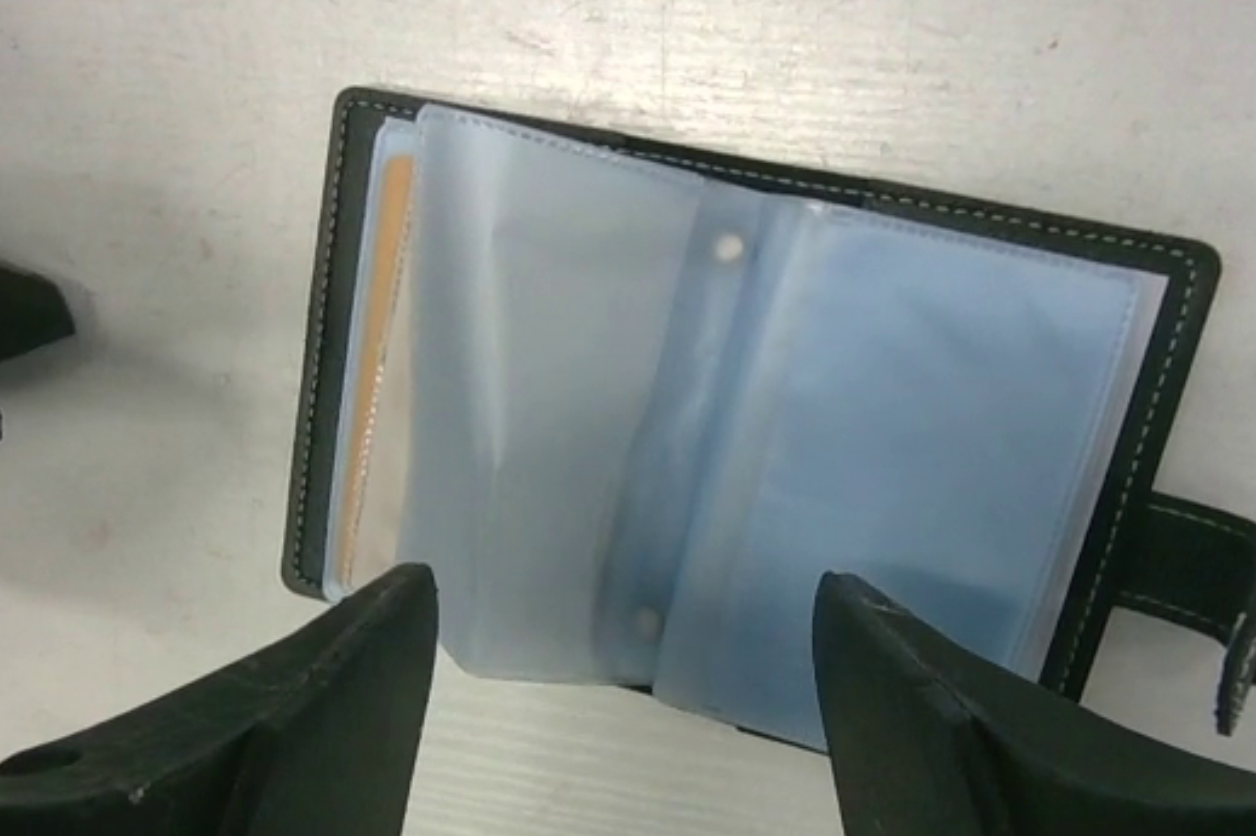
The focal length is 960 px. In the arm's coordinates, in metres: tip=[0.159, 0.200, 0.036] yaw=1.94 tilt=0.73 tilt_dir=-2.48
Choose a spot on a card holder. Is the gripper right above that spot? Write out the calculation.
Card holder: pixel (699, 379)
Spot straight below the gripper: (665, 542)
Offset right in the image ≈ 0.006 m
Offset up in the image ≈ 0.031 m
Image right, in the arm's axes = (cos(yaw), sin(yaw)) = (cos(1.94), sin(1.94)) = (-0.361, 0.933)
Image up, in the arm's axes = (-sin(yaw), cos(yaw)) = (-0.933, -0.361)
Move = offset right · image right + offset up · image up = 0.006 · (-0.361, 0.933) + 0.031 · (-0.933, -0.361) = (-0.031, -0.006) m
Target = tip + move = (0.159, 0.200) + (-0.031, -0.006) = (0.128, 0.194) m
Distance to move = √((-0.031)² + (-0.006)²) = 0.032 m
Lined up (within 0.02 m)? 0.032 ≥ 0.02, so no
